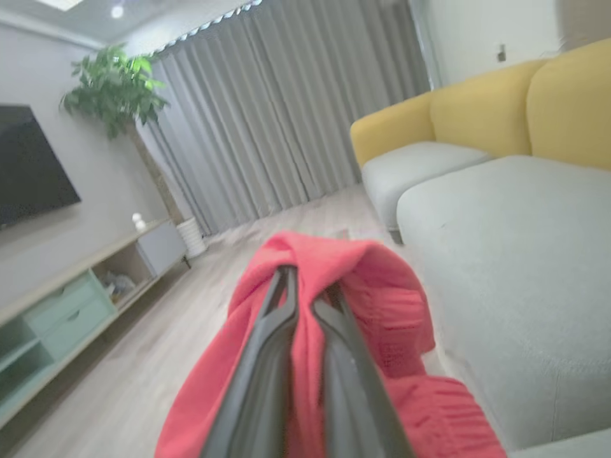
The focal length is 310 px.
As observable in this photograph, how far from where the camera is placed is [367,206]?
2563 millimetres

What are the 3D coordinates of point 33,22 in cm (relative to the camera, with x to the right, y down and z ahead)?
(-210.9, -160.9, 233.2)

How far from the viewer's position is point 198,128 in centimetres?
345.8

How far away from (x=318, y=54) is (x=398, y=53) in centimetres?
79.2

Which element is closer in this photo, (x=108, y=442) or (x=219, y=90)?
(x=108, y=442)

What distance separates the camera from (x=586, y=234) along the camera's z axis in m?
0.602

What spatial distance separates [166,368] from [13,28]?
8.873 feet

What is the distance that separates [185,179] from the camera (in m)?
3.623

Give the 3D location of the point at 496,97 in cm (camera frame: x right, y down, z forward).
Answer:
(88.1, -61.1, 144.7)

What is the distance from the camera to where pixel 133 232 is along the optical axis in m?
2.697

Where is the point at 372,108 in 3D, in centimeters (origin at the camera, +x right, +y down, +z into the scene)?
(69.7, -125.1, 328.3)

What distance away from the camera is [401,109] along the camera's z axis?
247.2 centimetres

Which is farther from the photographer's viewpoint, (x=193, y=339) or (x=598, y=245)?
(x=193, y=339)

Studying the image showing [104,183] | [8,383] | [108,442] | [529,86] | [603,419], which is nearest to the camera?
[603,419]

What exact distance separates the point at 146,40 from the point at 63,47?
81.3 centimetres

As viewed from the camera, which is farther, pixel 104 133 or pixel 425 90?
pixel 425 90

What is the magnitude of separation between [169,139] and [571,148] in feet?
11.593

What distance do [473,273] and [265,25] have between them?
332.9 centimetres

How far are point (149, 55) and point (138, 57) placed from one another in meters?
0.614

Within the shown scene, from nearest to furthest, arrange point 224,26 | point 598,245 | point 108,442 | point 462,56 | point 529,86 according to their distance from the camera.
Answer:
point 598,245 < point 108,442 < point 529,86 < point 462,56 < point 224,26

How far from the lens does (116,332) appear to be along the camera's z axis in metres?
2.021

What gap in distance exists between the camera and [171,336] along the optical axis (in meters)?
1.675

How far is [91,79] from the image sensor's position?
2.533 m
